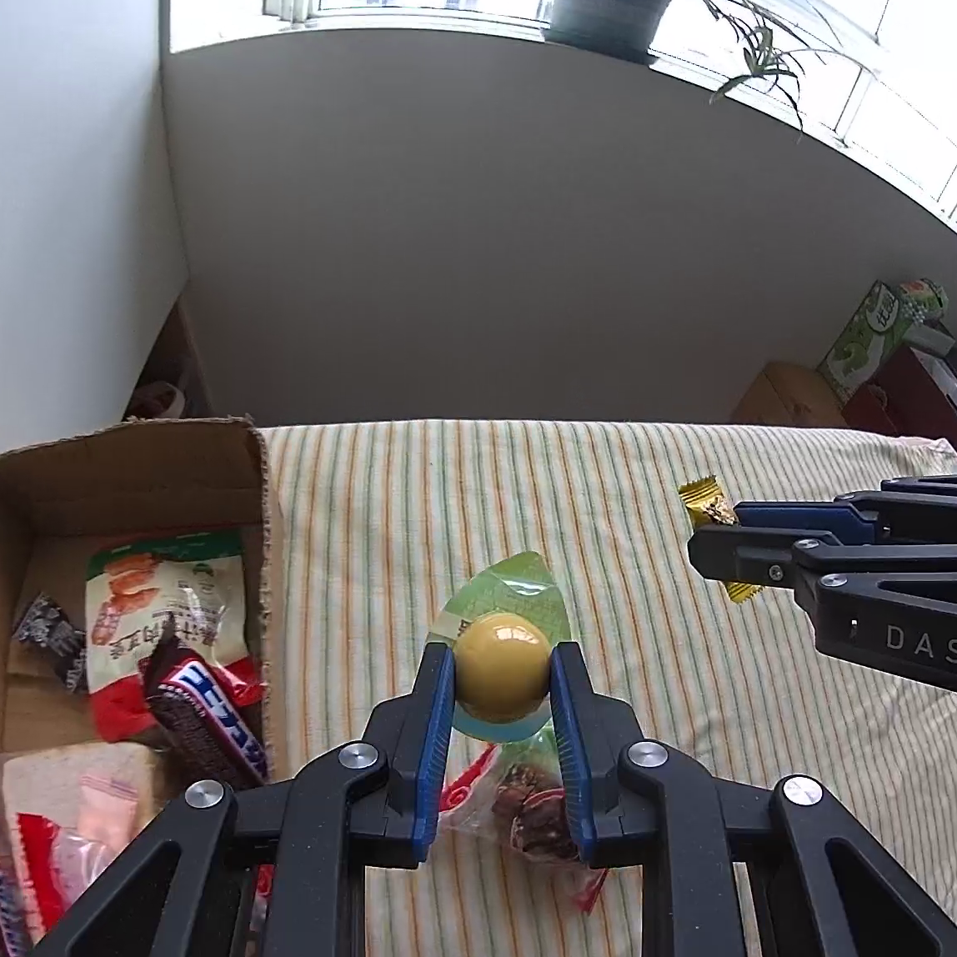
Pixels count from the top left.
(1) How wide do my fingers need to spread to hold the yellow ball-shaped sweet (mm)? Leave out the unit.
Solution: 21
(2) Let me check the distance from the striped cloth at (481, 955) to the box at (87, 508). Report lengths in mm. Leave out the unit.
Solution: 262
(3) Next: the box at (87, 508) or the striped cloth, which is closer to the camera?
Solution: striped cloth
